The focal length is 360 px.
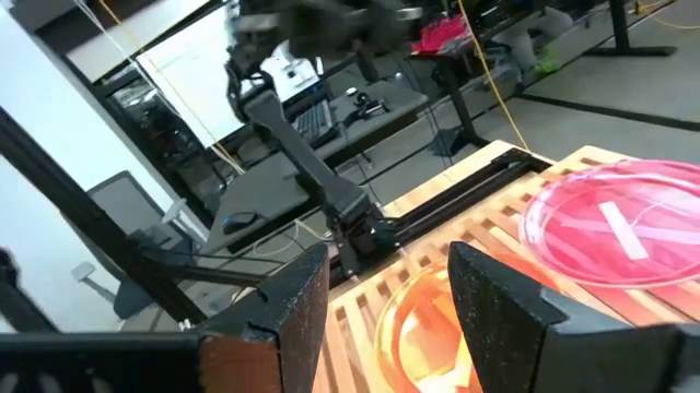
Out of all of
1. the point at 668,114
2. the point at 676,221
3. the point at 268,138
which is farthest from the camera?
the point at 668,114

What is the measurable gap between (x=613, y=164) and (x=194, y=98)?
3.184 m

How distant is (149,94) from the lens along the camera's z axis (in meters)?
3.185

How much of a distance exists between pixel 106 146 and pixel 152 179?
0.449 meters

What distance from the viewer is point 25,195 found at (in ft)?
7.141

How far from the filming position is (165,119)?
3275mm

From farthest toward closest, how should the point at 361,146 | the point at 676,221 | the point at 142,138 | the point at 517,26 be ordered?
the point at 142,138 → the point at 517,26 → the point at 361,146 → the point at 676,221

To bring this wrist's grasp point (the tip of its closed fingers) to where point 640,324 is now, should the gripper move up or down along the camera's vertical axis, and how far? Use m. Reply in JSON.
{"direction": "down", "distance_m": 0.069}

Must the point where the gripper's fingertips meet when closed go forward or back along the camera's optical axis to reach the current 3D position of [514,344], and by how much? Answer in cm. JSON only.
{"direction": "back", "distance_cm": 4.0}

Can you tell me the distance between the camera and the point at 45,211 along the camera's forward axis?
7.314 feet

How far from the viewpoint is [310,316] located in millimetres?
78

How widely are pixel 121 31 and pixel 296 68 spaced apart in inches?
55.72

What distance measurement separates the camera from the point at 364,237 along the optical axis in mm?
704

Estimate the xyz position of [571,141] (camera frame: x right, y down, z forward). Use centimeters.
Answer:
(130.9, -33.6, 215.4)

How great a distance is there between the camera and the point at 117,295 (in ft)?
7.034

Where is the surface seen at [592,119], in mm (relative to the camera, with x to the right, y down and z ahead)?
(1497, -490, 2242)

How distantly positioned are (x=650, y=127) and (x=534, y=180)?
2.074 m

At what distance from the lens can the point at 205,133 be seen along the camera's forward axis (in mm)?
3058

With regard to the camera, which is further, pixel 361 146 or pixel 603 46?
pixel 603 46

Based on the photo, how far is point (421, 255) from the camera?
1.325 ft

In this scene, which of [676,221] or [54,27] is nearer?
[676,221]

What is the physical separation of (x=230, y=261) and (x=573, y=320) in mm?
1075

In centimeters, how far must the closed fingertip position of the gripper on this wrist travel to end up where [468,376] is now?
20.1

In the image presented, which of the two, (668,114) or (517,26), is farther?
(517,26)

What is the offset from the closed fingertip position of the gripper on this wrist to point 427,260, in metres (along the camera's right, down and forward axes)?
(0.067, 0.053, 0.285)

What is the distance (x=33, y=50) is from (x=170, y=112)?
1027 millimetres

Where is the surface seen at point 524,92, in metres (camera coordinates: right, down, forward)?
(1.461, -0.912, 3.087)
